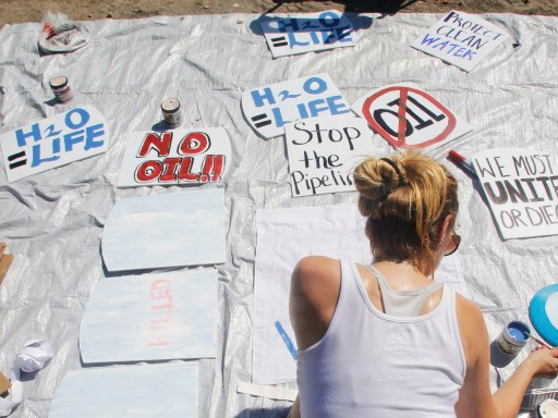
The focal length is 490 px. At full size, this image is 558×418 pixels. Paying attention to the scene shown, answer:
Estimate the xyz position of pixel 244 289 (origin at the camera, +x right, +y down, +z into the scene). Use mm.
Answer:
(-135, 317, 1958)

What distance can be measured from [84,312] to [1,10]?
10.4ft

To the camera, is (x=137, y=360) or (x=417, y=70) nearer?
(x=137, y=360)

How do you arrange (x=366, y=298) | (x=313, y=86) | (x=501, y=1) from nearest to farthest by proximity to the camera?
(x=366, y=298) → (x=313, y=86) → (x=501, y=1)

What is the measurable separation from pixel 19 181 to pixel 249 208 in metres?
1.11

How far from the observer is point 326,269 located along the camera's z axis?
1.17 meters

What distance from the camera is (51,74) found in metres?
2.84

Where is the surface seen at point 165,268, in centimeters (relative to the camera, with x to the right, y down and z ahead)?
(-46, 24, 203)

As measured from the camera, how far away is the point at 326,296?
115 cm

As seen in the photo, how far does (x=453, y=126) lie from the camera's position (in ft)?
7.87

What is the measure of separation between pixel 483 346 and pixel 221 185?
1.41 metres

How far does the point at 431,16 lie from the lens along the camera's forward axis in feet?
9.71

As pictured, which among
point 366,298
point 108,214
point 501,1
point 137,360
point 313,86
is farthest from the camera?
point 501,1

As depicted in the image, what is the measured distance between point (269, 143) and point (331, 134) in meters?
0.31

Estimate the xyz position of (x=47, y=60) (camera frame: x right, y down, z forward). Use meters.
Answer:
(-1.34, -0.87, 2.91)

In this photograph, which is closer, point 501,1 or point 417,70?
point 417,70

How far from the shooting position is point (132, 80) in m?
2.77

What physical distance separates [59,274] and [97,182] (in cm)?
48

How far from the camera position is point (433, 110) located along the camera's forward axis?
8.12ft

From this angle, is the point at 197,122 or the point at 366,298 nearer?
the point at 366,298

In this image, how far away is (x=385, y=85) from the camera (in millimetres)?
2621

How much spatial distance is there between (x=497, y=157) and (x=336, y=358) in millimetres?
1545

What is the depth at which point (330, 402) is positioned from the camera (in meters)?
1.12
